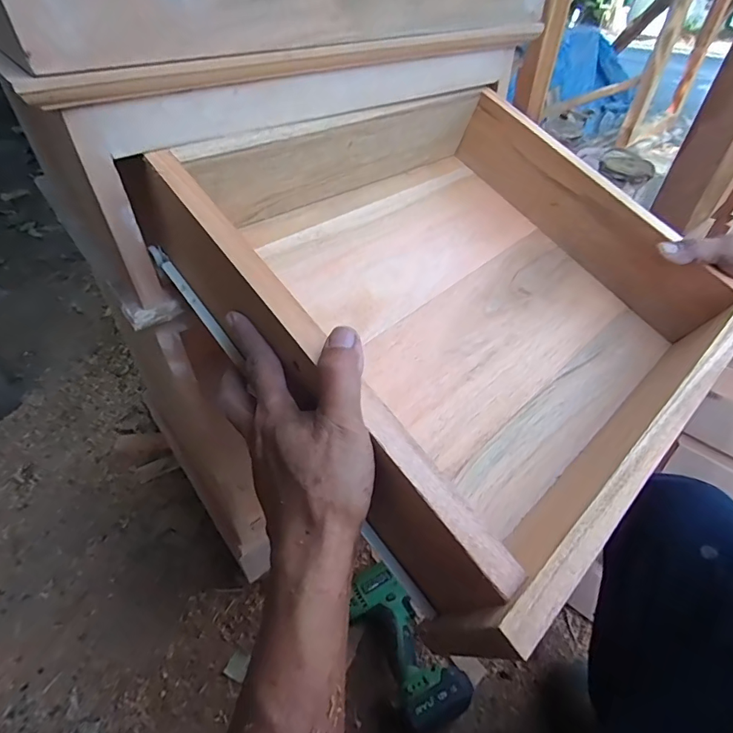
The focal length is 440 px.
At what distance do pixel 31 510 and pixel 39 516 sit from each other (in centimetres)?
2.6

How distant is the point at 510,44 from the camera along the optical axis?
44.6cm

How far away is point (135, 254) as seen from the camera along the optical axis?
0.335 metres

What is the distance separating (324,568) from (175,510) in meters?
0.720

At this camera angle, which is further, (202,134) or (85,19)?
(202,134)

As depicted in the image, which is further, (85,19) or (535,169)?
(535,169)

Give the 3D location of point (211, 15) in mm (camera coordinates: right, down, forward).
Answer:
(-98, -225, 271)

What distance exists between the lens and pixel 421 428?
1.104 ft

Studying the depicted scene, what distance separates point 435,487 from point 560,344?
0.838 feet

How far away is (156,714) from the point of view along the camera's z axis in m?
0.625

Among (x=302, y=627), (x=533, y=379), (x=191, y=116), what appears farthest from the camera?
(x=533, y=379)

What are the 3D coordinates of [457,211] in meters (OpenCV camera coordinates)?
(0.104, -0.176, 0.485)

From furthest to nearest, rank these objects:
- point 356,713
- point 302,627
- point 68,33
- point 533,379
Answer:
1. point 356,713
2. point 533,379
3. point 68,33
4. point 302,627

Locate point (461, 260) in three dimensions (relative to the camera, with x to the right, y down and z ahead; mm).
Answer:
(99, -110, 447)

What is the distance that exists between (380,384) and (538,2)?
1.478 ft

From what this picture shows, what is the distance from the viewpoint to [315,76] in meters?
0.342

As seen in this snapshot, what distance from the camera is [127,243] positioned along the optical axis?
0.327 meters

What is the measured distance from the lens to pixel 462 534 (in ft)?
0.722

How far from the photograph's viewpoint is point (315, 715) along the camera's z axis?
0.200 m

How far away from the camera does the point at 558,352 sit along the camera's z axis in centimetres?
41.2

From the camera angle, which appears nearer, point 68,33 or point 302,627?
point 302,627

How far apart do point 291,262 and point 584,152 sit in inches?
101.63

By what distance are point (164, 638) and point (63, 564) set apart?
232 mm
